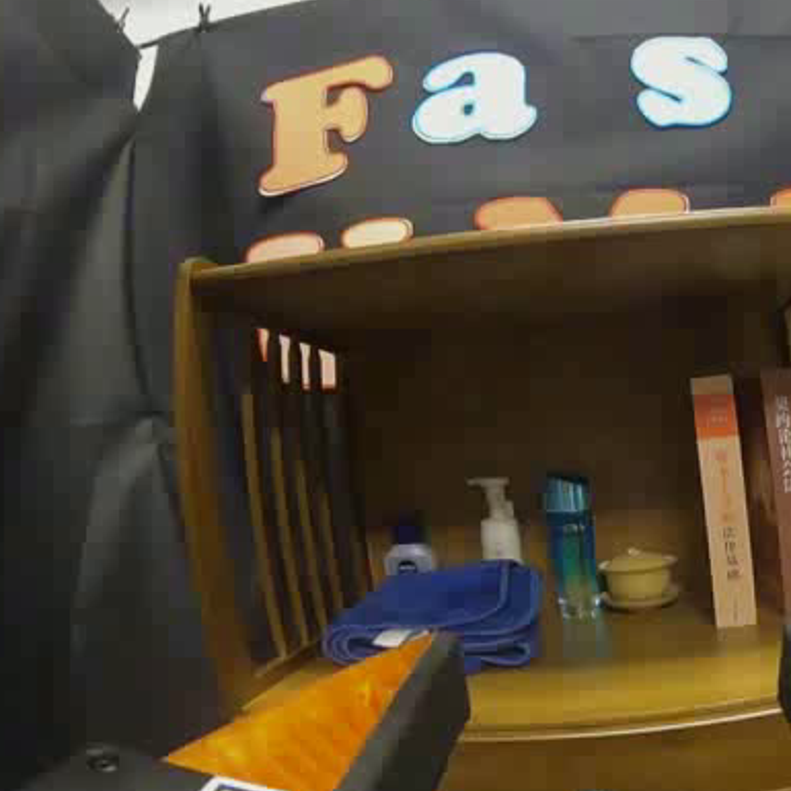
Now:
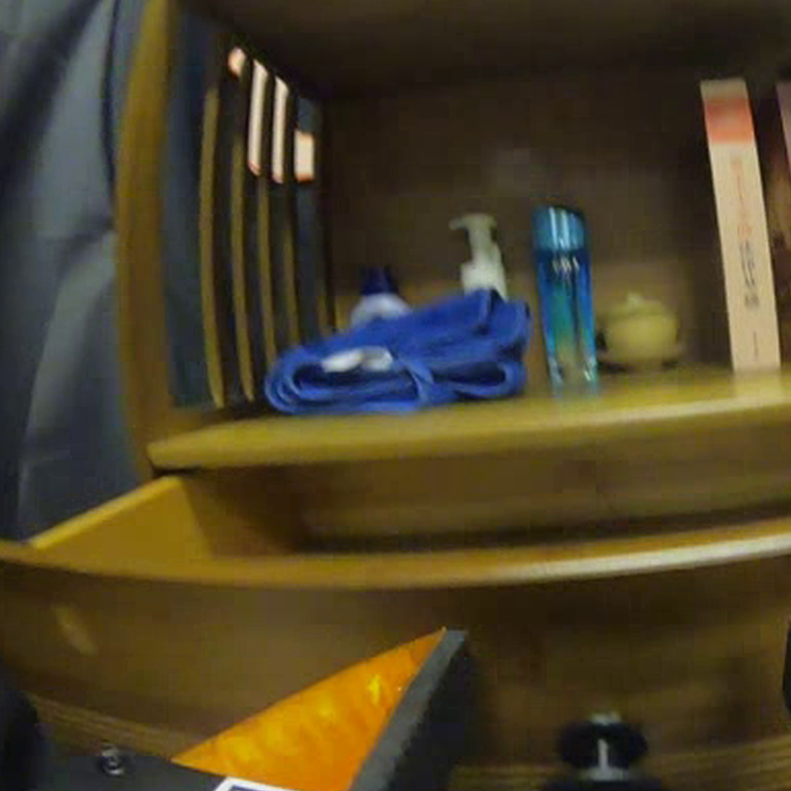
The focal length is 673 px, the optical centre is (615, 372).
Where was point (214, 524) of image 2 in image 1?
hidden
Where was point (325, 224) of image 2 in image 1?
[352, 462]
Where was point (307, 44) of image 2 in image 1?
[327, 322]
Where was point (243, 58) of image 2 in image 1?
[269, 337]
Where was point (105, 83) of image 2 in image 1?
[126, 273]
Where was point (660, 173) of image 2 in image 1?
[657, 425]
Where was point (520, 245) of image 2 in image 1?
[531, 504]
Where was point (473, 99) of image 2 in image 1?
[484, 352]
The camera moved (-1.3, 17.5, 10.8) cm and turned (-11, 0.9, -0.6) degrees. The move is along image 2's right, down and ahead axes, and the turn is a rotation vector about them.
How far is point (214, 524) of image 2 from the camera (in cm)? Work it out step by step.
Match in image 1: hidden, so can't triangulate
Depth ≈ 38.2 cm
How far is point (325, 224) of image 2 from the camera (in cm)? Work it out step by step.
Match in image 1: (352, 462)
Lens distortion: too large to triangulate
Depth ≈ 71.1 cm
